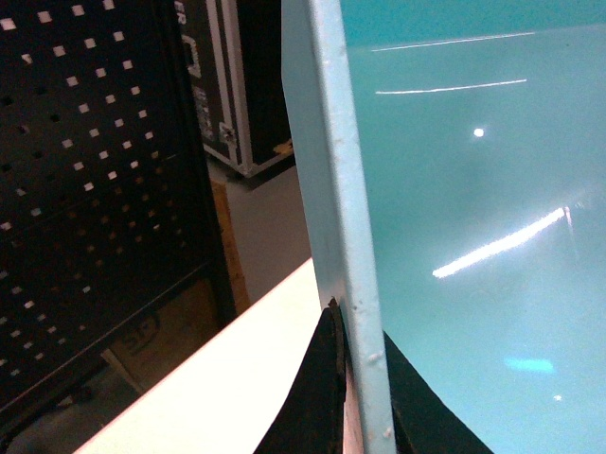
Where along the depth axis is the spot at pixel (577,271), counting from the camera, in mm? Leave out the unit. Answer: 173
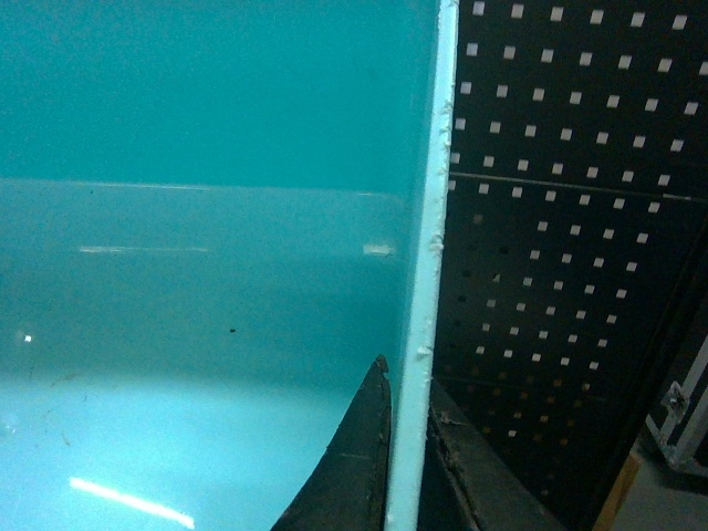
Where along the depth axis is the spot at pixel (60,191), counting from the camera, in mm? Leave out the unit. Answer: 199
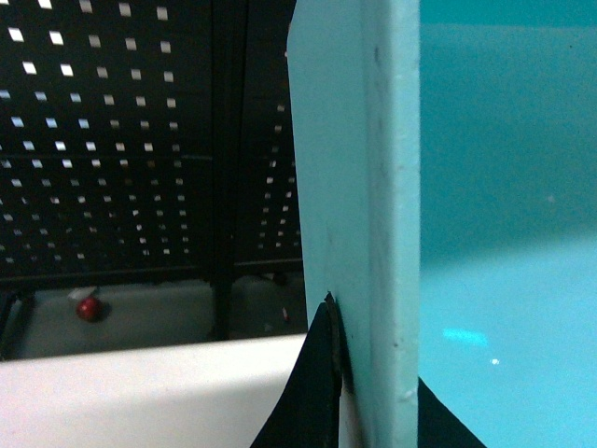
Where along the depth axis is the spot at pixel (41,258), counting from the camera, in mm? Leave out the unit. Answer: 682
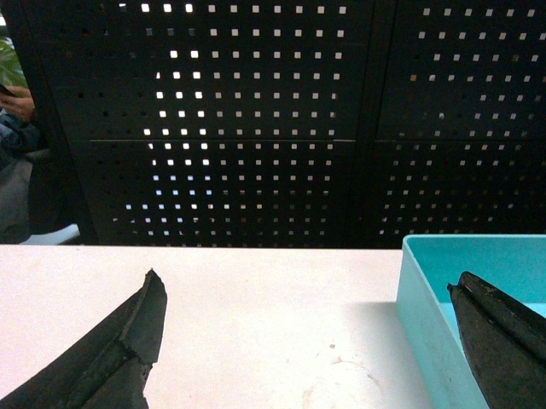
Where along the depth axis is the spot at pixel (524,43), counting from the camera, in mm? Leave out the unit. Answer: 636
